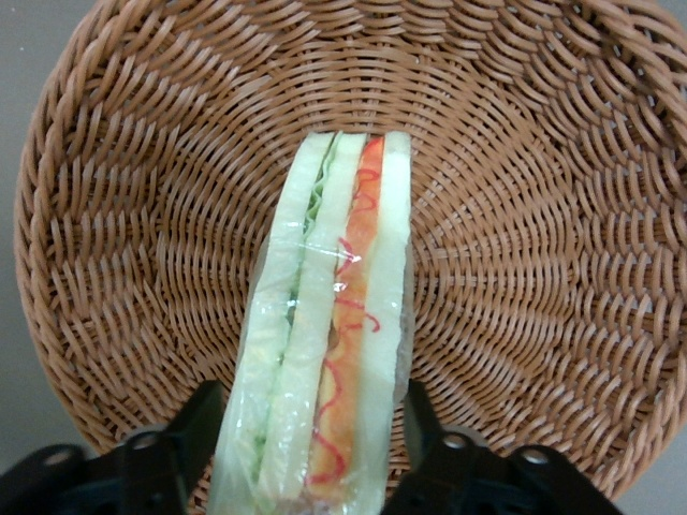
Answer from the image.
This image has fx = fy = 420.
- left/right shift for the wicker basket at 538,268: 11 cm to the right
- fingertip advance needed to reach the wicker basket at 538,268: 4 cm
